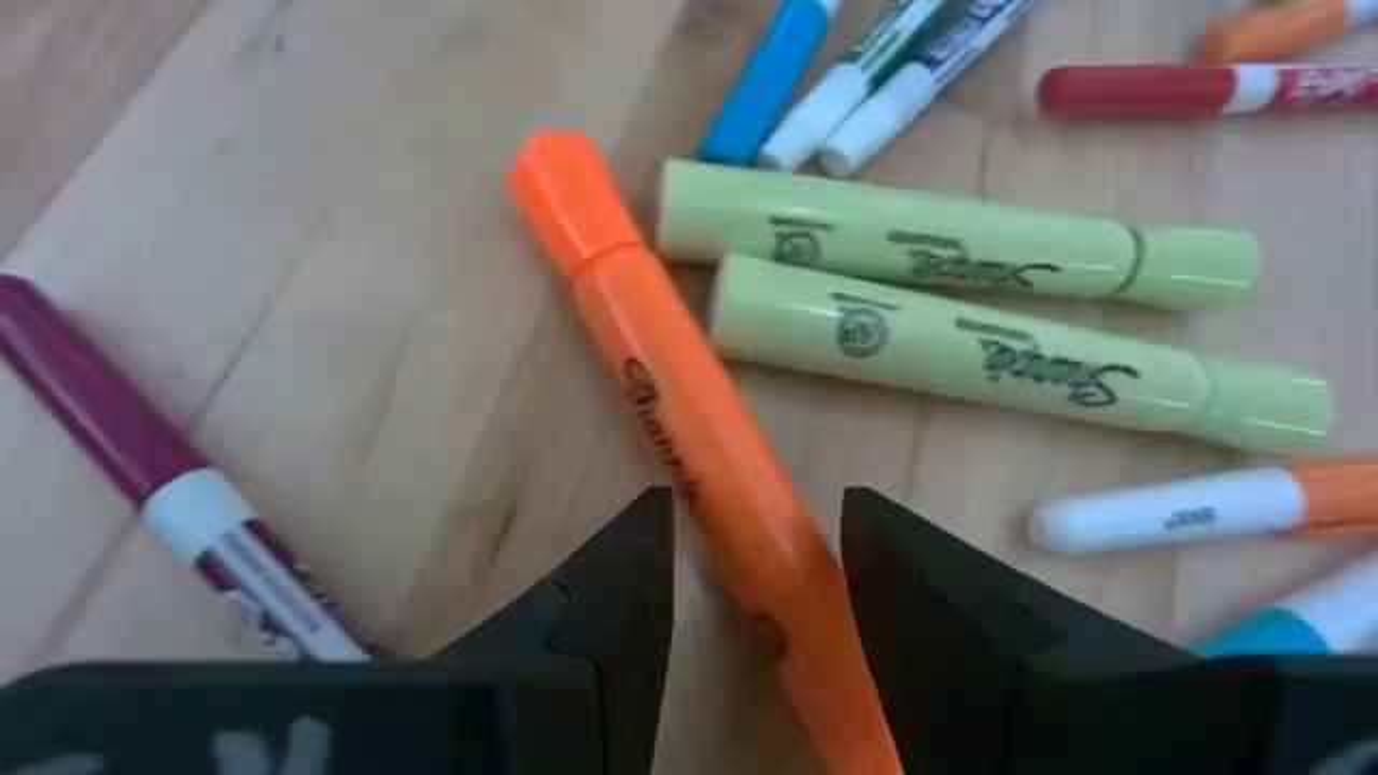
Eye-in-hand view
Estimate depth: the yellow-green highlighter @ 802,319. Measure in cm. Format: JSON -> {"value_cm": 11.8}
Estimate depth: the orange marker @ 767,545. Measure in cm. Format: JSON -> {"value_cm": 10.5}
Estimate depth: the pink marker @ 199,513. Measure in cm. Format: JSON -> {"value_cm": 10.1}
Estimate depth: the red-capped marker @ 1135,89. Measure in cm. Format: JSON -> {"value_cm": 15.7}
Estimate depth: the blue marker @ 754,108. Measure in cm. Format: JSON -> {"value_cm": 14.0}
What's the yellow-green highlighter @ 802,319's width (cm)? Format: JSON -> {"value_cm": 1.6}
